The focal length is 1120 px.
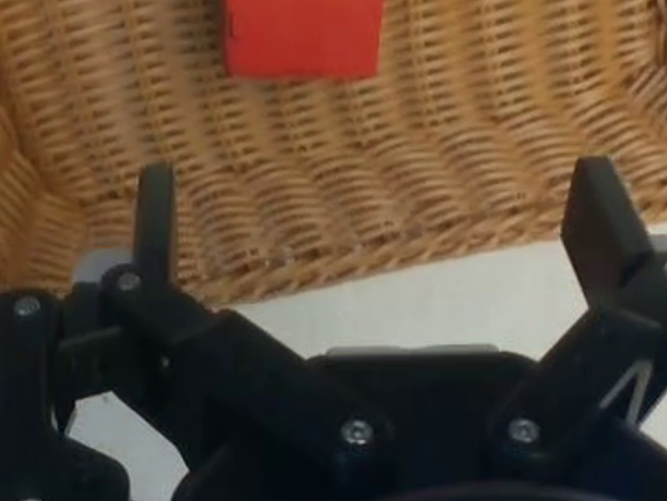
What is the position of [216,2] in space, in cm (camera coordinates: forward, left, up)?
(40.5, 4.2, 8.8)

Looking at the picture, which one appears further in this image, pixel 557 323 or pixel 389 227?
pixel 557 323

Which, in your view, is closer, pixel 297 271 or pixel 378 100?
pixel 297 271

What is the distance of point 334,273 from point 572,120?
4.34 inches

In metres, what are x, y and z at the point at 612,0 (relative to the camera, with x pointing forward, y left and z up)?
(0.427, -0.100, 0.089)

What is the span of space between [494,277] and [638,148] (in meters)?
0.09

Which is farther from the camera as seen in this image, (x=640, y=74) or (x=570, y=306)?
(x=570, y=306)

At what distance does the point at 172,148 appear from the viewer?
0.43 m

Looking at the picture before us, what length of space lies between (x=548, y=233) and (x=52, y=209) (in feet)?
0.60

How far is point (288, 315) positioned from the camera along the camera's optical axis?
0.49 metres

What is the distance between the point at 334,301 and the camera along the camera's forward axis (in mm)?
486

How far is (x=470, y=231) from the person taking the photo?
0.40 metres

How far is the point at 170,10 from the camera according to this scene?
40.3 centimetres

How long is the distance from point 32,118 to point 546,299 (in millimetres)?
233

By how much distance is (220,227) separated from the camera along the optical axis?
1.361 feet

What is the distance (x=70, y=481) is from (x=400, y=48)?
30.3 centimetres

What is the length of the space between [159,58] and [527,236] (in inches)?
5.79

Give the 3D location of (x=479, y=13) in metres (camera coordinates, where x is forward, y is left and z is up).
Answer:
(0.421, -0.052, 0.085)

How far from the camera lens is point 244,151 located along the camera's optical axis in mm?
432

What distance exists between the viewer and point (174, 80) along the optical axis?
41.4 cm

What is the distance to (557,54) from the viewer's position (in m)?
0.43

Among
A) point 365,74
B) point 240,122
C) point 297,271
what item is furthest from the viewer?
point 240,122

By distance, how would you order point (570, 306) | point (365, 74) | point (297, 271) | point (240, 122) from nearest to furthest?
point (365, 74), point (297, 271), point (240, 122), point (570, 306)
